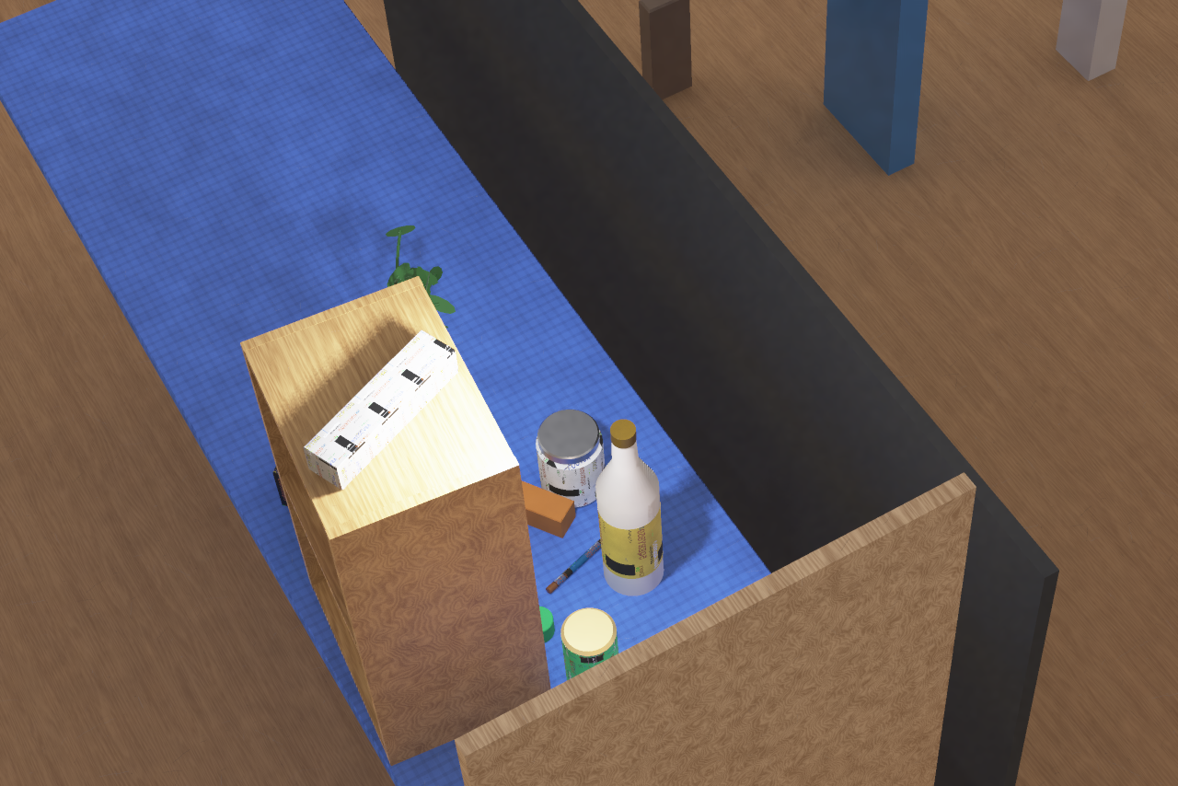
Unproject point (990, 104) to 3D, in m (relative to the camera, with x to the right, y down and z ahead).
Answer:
(0.815, -0.585, 4.532)

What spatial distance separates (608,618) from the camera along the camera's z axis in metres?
2.633

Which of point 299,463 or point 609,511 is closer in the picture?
point 299,463

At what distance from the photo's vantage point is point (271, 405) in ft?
7.833

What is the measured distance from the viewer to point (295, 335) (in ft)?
8.018

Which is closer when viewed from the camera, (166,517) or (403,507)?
(403,507)

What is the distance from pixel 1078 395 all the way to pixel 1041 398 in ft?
0.221

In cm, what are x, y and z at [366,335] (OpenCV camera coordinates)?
(-24.3, -6.3, 243.8)

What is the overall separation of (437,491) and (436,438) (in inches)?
2.71

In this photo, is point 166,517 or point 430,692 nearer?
point 430,692

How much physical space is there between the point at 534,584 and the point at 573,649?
5.64 inches

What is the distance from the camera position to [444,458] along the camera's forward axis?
2.332m

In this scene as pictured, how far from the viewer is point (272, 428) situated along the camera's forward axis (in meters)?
2.553

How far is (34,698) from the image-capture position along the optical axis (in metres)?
3.819

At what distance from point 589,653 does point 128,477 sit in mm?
1712

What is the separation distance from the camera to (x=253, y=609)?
12.800 feet

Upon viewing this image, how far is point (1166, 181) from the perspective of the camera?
437.9 cm
